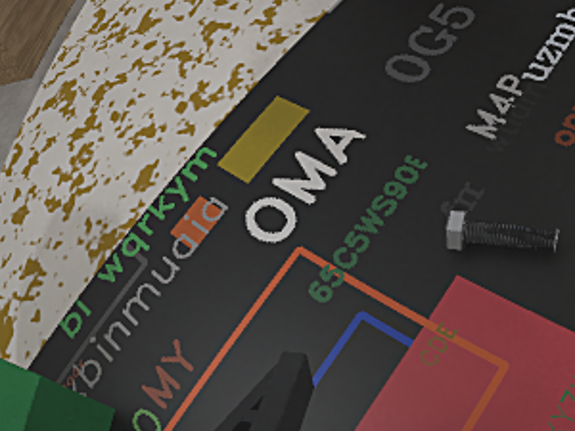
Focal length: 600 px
d(point (541, 217), the bolt at pixel (495, 234)) - 2.1 cm
distance camera to the bolt at pixel (495, 234) - 18.3 cm
depth reading for point (568, 117) - 20.4 cm
dist point (150, 89) to point (367, 407) - 19.7 cm
distance from camera to point (541, 217) - 18.8 cm
